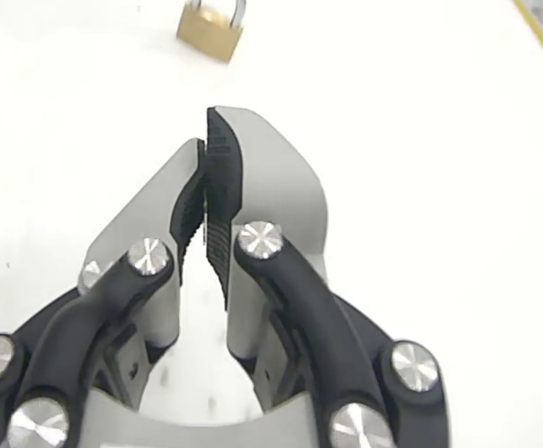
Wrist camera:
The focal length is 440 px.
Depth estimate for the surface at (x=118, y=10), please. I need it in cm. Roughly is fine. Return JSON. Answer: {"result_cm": 29}
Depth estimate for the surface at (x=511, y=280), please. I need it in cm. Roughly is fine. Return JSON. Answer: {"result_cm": 32}
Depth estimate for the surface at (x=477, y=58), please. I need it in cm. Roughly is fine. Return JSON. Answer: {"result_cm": 43}
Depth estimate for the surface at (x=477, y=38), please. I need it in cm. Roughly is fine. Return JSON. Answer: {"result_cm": 45}
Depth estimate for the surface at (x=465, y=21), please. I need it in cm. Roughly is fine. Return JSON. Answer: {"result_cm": 46}
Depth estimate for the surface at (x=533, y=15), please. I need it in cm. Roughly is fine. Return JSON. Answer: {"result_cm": 230}
